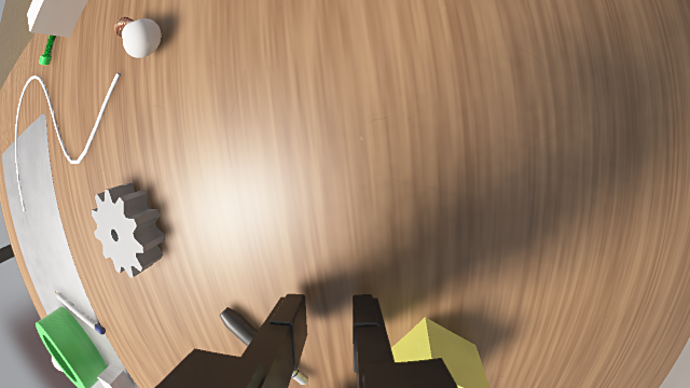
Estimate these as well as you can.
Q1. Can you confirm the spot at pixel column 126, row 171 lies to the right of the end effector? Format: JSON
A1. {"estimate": false}

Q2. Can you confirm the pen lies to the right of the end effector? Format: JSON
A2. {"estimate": false}

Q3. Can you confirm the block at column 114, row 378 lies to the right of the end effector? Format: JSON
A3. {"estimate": false}

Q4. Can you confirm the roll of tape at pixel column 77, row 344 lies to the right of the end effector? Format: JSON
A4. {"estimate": false}

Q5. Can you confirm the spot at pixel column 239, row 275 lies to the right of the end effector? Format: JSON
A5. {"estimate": false}

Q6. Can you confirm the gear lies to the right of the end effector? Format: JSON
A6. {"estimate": false}

